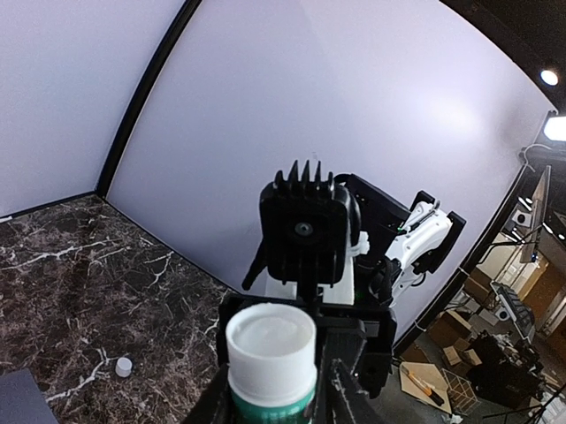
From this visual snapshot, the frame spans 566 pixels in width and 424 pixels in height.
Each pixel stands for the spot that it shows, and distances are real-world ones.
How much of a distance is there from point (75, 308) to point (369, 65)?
2.646ft

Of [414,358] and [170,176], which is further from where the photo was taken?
[414,358]

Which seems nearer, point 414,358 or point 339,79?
point 339,79

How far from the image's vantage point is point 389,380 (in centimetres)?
72.3

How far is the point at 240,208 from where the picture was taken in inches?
31.09

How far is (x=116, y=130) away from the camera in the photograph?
2.527 feet

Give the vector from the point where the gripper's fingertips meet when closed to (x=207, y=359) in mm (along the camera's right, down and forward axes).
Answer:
(-129, 216, 417)

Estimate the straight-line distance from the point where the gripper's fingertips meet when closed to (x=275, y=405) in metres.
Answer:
0.03

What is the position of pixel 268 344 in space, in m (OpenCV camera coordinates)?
(-0.002, 0.030, 0.066)

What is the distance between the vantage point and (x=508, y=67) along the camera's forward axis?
57.6 cm

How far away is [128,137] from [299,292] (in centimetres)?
82.1

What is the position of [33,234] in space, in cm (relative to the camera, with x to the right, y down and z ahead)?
(-50.3, 4.4, 49.0)

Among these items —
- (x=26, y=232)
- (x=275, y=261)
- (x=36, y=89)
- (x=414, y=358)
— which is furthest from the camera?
(x=414, y=358)

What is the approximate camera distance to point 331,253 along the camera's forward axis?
0.13 metres

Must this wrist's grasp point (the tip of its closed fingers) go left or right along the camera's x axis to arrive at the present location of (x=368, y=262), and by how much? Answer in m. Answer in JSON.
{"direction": "right", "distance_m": 0.067}

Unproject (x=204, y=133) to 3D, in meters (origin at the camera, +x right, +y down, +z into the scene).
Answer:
(-0.185, -0.208, 0.762)

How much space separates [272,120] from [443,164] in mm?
444

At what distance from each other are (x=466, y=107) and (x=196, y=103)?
0.70 meters

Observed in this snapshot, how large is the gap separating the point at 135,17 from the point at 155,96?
0.810 feet

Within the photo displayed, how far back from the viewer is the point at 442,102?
2.102ft

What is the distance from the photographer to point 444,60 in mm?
614

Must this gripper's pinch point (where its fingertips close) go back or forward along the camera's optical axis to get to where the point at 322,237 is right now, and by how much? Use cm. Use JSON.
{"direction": "forward", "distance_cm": 3.3}

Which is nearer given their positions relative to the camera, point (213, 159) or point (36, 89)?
point (36, 89)

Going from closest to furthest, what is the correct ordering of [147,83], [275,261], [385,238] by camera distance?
[275,261], [385,238], [147,83]

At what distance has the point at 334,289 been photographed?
0.17 m

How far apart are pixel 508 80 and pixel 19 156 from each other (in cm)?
117.9

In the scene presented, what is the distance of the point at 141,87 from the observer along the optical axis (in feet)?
2.44
